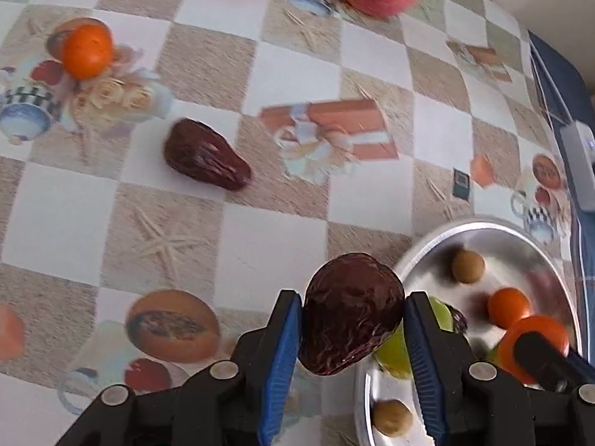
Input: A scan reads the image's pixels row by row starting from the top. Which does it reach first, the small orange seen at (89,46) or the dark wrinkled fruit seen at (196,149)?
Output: the small orange
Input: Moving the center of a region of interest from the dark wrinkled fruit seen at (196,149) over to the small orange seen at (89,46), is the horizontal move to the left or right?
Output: left
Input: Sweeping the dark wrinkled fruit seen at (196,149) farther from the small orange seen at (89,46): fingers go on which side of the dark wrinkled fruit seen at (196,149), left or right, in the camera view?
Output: left
